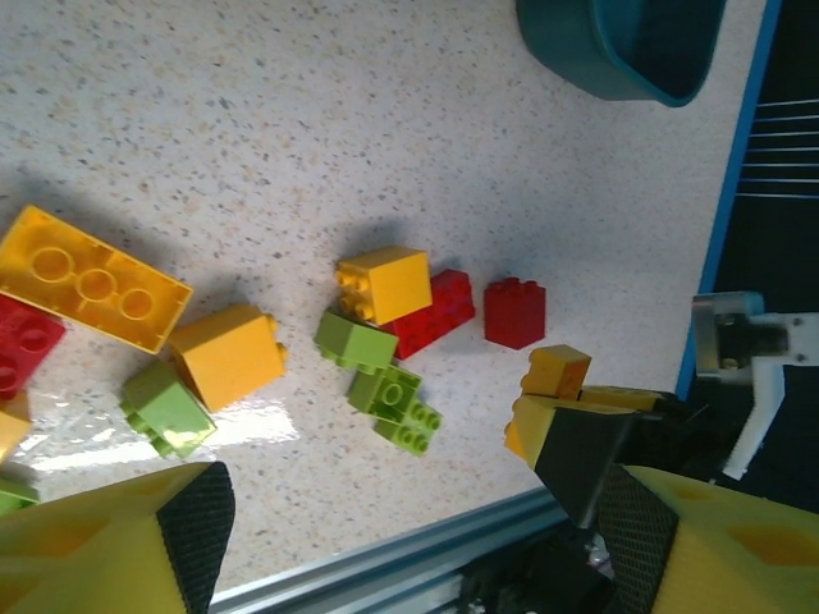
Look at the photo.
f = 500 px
Of the green brick at [381, 395] and the lime green lego at [160, 408], the one closer to the gripper's fingertips is the lime green lego.
